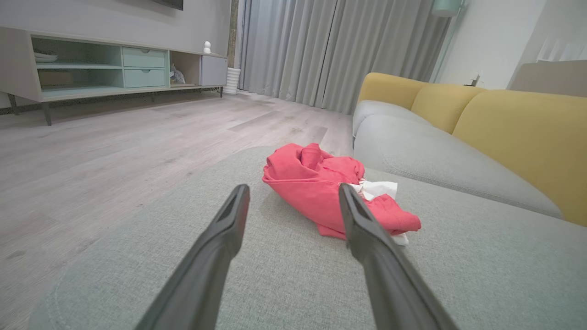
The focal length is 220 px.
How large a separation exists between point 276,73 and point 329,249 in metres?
3.83

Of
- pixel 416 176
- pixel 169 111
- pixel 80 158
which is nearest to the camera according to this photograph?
pixel 416 176

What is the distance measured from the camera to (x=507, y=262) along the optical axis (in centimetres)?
26.6

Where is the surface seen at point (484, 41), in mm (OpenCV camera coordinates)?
(1749, -1233, 1971)

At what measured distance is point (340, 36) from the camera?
325.7cm

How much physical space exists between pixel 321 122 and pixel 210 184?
2.44m

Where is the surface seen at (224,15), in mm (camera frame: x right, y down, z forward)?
(-935, -2148, 2932)

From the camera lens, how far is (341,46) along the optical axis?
3305 mm

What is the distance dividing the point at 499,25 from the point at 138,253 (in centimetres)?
279.4

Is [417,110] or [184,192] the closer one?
[184,192]

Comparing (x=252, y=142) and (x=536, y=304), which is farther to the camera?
(x=252, y=142)

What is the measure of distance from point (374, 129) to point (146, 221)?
1.09 meters

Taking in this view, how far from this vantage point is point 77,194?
2.654 feet

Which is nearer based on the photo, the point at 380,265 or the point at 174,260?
the point at 380,265

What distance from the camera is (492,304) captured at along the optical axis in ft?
0.70

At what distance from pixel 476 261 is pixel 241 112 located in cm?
239.4

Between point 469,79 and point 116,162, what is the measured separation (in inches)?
111.65

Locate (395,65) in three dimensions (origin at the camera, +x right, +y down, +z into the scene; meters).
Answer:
(1.496, -1.621, 3.249)

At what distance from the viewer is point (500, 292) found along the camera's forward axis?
0.743ft

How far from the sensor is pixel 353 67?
338.0 cm

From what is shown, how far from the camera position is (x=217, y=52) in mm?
3011

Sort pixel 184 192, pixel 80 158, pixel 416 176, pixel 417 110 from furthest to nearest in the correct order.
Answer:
1. pixel 417 110
2. pixel 80 158
3. pixel 416 176
4. pixel 184 192

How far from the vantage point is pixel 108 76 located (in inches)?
62.76
